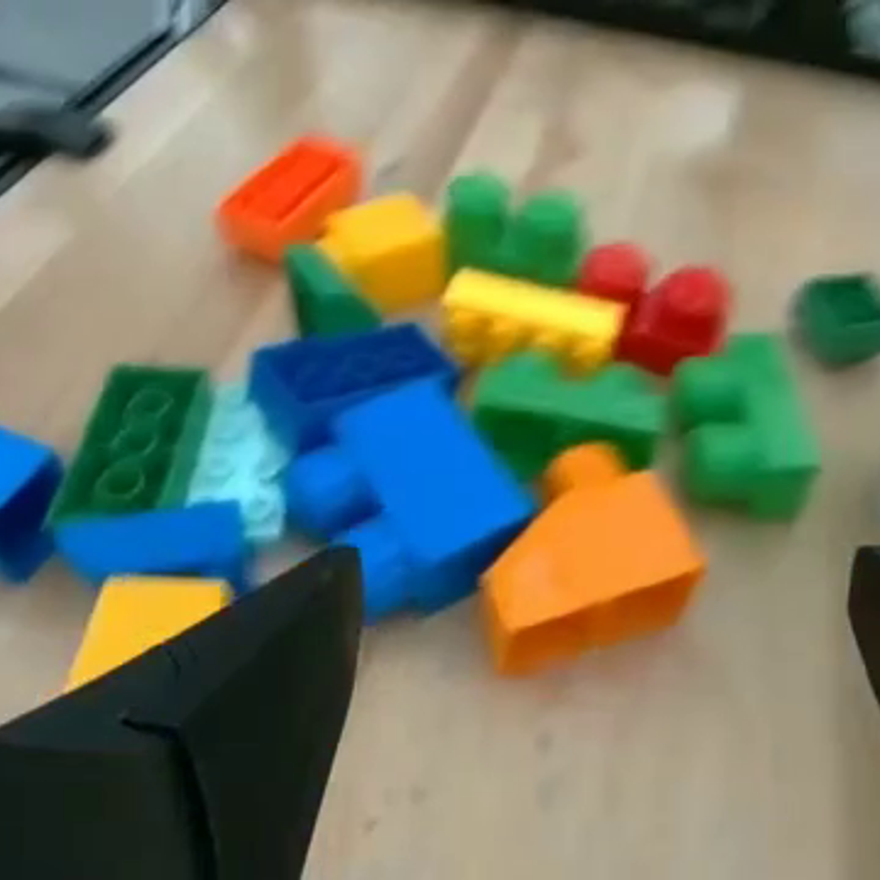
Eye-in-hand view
- After a horizontal mirror of the image, is the green brick located at (x=128, y=475) found to the right or left of the orange brick located at (x=590, y=585)?
= right
- After rotating the image a quarter turn to the left, would the green brick located at (x=128, y=475) sit above or below the orange brick located at (x=590, y=585)?
= below
